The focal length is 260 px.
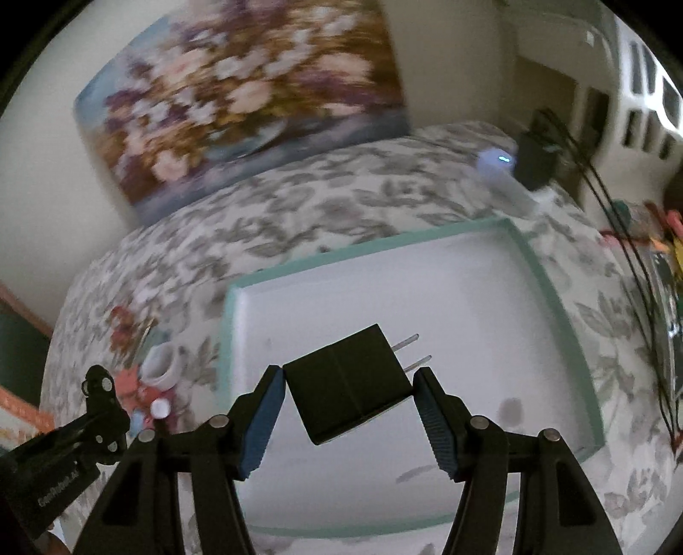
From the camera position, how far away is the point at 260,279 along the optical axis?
254 millimetres

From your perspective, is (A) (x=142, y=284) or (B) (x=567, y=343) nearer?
(B) (x=567, y=343)

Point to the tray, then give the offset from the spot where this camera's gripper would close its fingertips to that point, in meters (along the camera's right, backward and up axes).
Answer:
(363,252), offset (0.015, -0.113, 0.081)

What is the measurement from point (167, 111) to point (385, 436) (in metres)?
0.562

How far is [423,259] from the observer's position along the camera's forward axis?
24.6 cm

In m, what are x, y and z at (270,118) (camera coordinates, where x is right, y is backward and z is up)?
(-0.125, -0.345, 0.302)

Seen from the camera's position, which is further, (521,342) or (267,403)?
(521,342)

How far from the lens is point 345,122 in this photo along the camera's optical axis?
1.198ft

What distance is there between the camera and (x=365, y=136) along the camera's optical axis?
386 millimetres

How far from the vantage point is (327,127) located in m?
0.369

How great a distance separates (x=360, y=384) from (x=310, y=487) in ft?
0.424

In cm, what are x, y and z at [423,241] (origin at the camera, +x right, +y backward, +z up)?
(7.4, -23.6, 5.5)

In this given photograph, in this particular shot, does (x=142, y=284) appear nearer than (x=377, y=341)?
No

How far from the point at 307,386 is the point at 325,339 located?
0.391ft

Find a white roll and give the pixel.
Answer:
(164, 365)

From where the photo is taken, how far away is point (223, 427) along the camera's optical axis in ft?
0.224

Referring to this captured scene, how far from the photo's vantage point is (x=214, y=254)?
12.93 inches

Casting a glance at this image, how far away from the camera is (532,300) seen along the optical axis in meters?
0.199

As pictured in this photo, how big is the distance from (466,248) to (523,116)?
0.453m

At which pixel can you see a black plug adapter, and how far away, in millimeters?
[346,384], 108 millimeters
